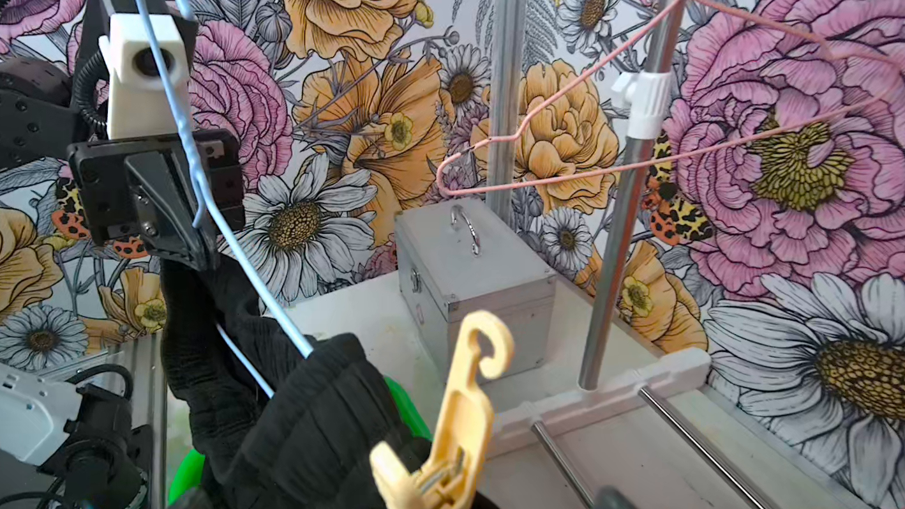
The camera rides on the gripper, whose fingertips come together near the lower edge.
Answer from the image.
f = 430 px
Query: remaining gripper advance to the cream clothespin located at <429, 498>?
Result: Estimated 0.5 in.
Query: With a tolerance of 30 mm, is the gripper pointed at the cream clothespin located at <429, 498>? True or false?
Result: True.
